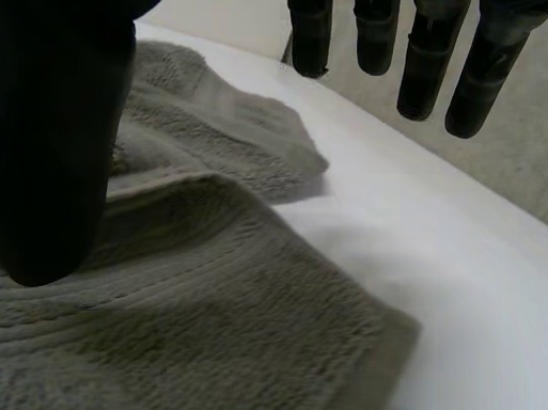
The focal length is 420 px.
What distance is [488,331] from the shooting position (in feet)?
0.769

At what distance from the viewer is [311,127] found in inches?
19.57

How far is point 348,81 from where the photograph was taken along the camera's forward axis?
28.50 inches

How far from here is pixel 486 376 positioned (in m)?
0.198

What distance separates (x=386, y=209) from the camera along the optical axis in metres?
0.348

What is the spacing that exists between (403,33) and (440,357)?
0.556 metres

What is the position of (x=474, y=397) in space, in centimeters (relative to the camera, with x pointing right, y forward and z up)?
(9.1, 18.3, -8.8)

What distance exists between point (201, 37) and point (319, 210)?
1.838ft

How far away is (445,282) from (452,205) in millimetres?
168

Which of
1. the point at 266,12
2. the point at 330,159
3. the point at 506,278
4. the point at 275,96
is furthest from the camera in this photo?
the point at 266,12

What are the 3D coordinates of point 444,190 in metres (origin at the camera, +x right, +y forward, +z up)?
(0.187, 0.452, 0.016)

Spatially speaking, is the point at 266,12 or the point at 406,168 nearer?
the point at 406,168

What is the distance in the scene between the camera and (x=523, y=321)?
0.839 feet

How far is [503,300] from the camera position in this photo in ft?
0.895

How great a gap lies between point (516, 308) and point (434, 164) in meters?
0.290

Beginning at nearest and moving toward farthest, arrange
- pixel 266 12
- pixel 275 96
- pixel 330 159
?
pixel 330 159, pixel 275 96, pixel 266 12

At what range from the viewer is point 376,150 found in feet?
1.656

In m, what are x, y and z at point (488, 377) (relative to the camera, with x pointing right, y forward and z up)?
(0.106, 0.198, -0.085)

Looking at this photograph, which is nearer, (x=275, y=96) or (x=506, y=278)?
(x=506, y=278)

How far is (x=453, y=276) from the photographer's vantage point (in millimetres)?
281

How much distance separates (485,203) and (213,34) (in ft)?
1.779

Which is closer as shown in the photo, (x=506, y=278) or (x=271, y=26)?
(x=506, y=278)

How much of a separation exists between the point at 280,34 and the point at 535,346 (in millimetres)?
730
